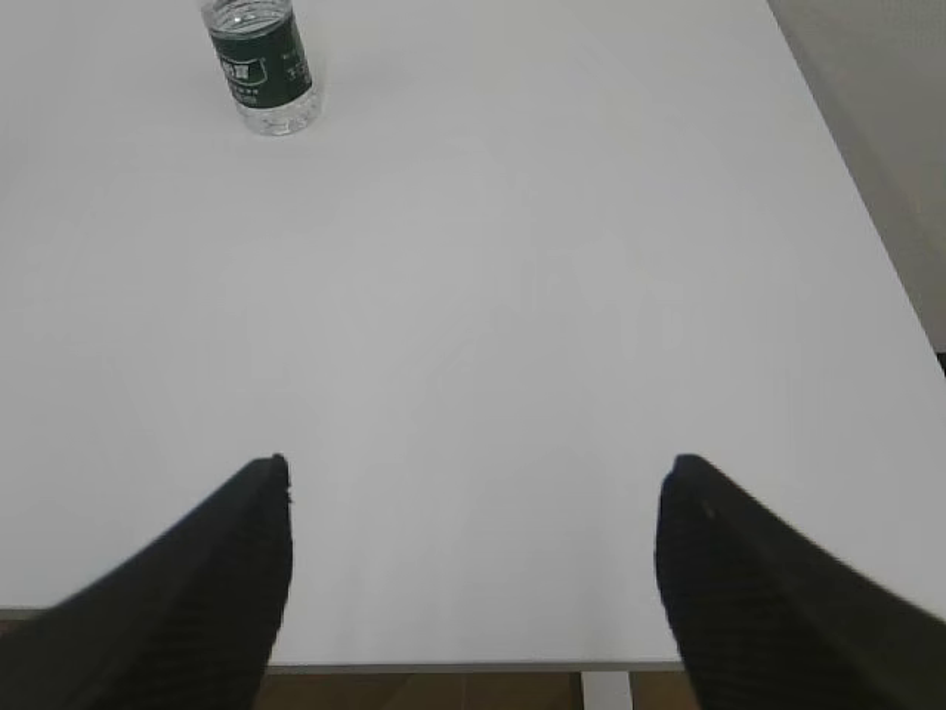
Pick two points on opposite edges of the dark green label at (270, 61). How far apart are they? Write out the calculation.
Actual span ~ 5.6 cm
Opposite edges: (225, 74), (303, 52)
Span in the image = sqrt((303 - 225)**2 + (74 - 52)**2) = 81 px
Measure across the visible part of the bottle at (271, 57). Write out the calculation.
Actual span ~ 5.6 cm
Opposite edges: (225, 73), (302, 47)
Span in the image = sqrt((302 - 225)**2 + (73 - 47)**2) = 81 px
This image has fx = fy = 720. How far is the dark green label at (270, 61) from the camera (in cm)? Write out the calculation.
Depth = focal length * actual span / span in the image = 720 * 5.6 / 81 = 49.8 cm
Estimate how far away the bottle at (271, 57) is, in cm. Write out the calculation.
Depth = focal length * actual span / span in the image = 720 * 5.6 / 81 = 49.8 cm
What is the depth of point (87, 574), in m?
0.339
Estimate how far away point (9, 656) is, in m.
0.067
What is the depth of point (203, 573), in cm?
8.6
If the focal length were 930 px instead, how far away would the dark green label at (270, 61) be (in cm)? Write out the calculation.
Depth = focal length * actual span / span in the image = 930 * 5.6 / 81 = 64.3 cm
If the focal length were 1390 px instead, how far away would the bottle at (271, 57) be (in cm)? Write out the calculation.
Depth = focal length * actual span / span in the image = 1390 * 5.6 / 81 = 96.1 cm
